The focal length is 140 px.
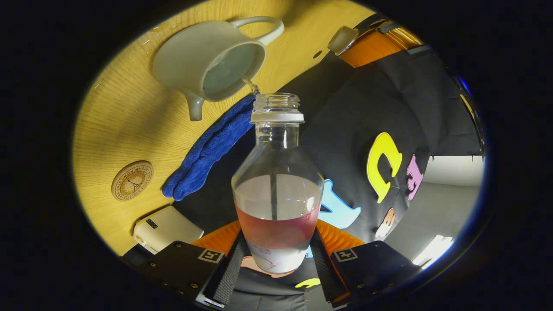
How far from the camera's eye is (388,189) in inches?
20.62

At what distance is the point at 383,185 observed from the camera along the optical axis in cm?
50.7

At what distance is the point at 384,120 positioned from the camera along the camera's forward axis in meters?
0.503

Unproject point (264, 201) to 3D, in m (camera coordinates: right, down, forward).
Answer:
(-0.007, 0.026, 0.071)

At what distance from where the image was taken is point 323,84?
46.5 centimetres

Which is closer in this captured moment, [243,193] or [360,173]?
[243,193]

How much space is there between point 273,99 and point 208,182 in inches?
16.19

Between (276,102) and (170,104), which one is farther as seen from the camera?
(170,104)

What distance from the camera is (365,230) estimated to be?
0.540m

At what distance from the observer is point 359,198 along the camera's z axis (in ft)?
1.611

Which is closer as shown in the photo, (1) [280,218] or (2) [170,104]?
(1) [280,218]

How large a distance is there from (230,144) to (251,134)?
88 mm

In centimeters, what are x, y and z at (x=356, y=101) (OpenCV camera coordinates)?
(34.6, -28.8, 48.3)

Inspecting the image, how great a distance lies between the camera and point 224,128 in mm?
276

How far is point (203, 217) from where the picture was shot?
0.394m

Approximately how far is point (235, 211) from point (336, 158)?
0.403 m

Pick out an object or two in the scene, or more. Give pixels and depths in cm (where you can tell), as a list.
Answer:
- tabletop (108, 129)
- water bottle (277, 189)
- blue cloth (211, 146): 29.1 cm
- small lid (343, 39)
- teapot (207, 65)
- coaster (131, 180)

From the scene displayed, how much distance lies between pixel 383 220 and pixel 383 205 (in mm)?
161
